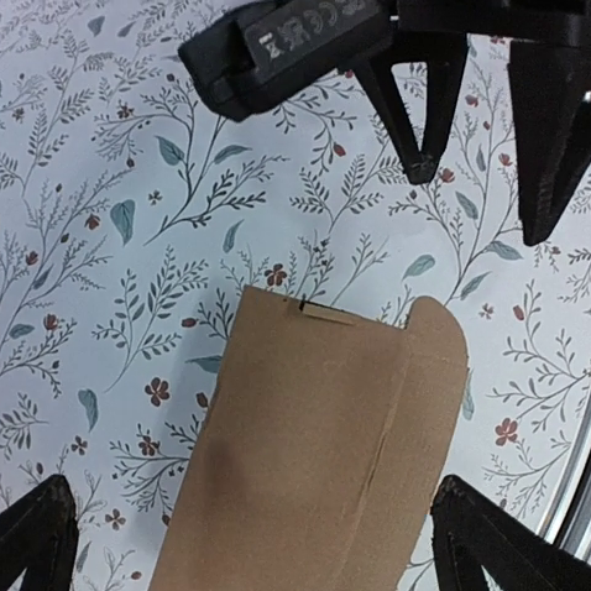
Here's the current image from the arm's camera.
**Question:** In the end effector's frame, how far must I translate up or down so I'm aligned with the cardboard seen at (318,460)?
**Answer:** down: 2.6 in

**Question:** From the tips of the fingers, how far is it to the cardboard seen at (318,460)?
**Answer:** 4.1 in

